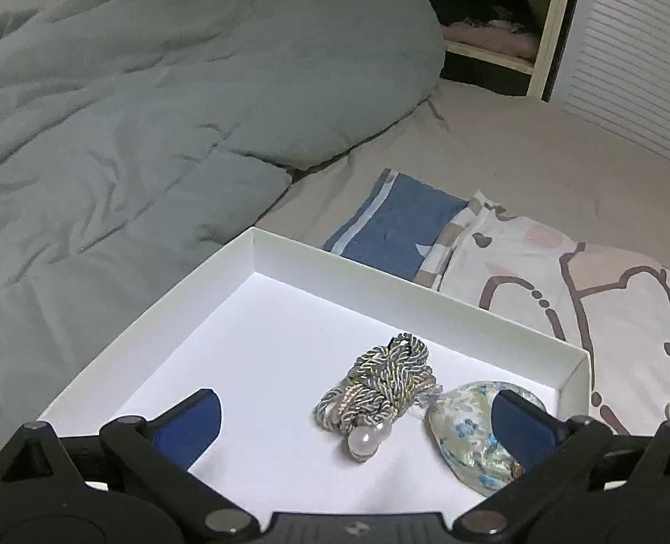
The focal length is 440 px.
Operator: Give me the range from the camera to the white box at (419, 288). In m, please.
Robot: 0.333 m
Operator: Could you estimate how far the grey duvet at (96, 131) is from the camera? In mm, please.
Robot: 342 mm
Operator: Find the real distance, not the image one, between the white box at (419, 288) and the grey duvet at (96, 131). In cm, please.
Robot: 31.9 cm
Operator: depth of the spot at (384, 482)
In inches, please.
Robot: 10.0 in
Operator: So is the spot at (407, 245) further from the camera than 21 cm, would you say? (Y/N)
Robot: Y
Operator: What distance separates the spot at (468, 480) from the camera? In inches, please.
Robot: 9.7 in
